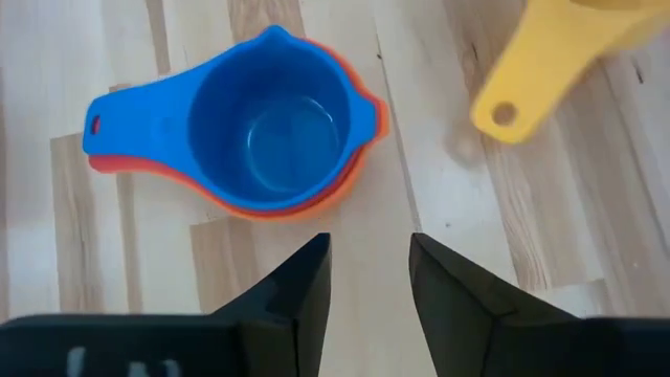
I'd like the distance from the camera to the point at <448, 145>.
198 millimetres
quick q: the point at <483, 93> under 90 millimetres from the cam?
No
what is distance between the point at <125, 243> and the point at <403, 332>
176 millimetres
How far apart, point to point, are the point at <448, 145> and the point at <486, 47>?
65 millimetres
Estimate how far the point at <251, 278> lies from the point at <527, 307> in the physical scene.
165 millimetres
Out of the point at <527, 307> and the point at <486, 47>, which is closer in?
The point at <527, 307>
If I'm looking through this camera, how far away is the point at <125, 243>?
208 millimetres
Guess how far the point at <403, 332> is from the lens.
186 millimetres
